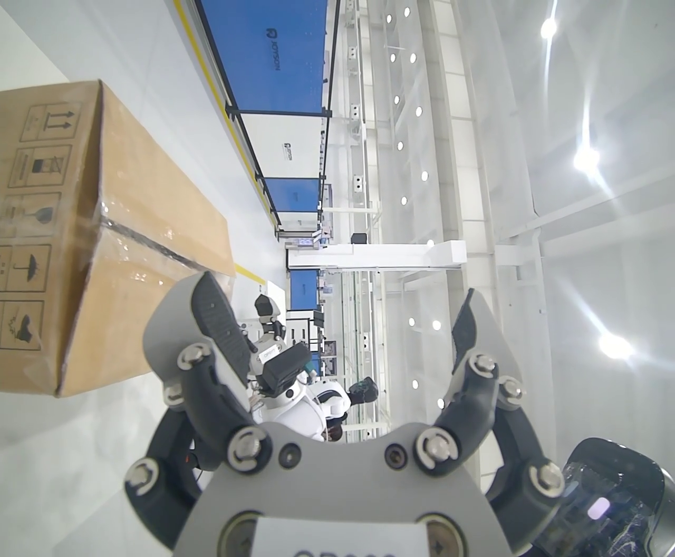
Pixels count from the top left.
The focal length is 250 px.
[request] The spot at x=79, y=140 and the spot at x=247, y=138: which is further from the camera?
[reply] The spot at x=247, y=138 lies farther out.
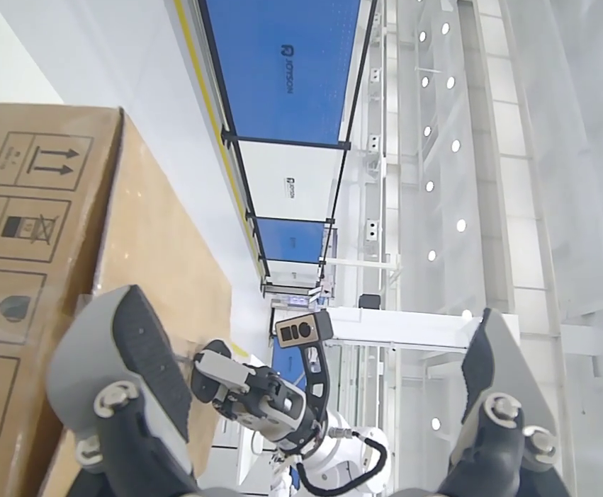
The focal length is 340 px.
[request] The spot at x=303, y=168 and the spot at x=123, y=66: which is further from the camera?
[reply] The spot at x=303, y=168 lies farther out.
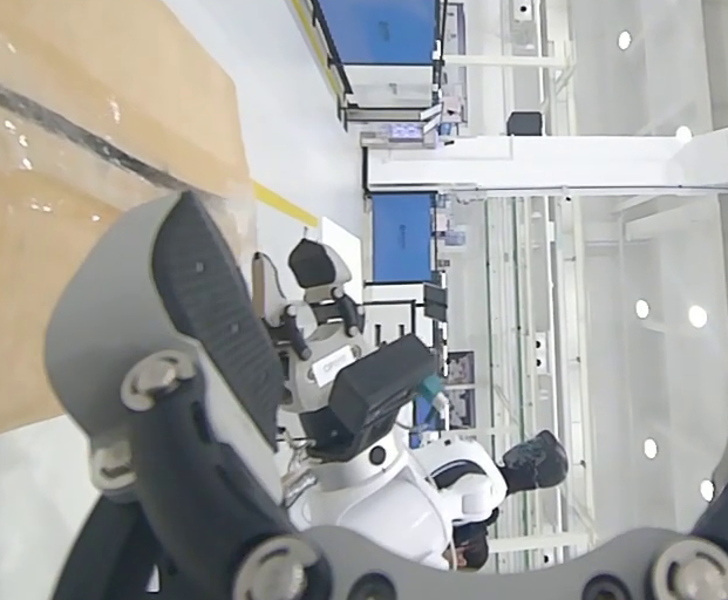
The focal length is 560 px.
[request] The spot at x=204, y=388 and the spot at x=400, y=145: which is further from the camera?
[reply] The spot at x=400, y=145 lies farther out.
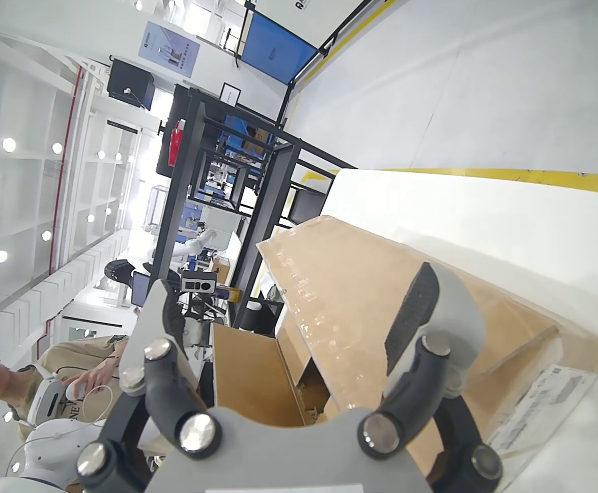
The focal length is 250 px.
[request] The spot at x=140, y=39 and the spot at x=281, y=378: which is further from the camera?
[reply] The spot at x=140, y=39 lies farther out.
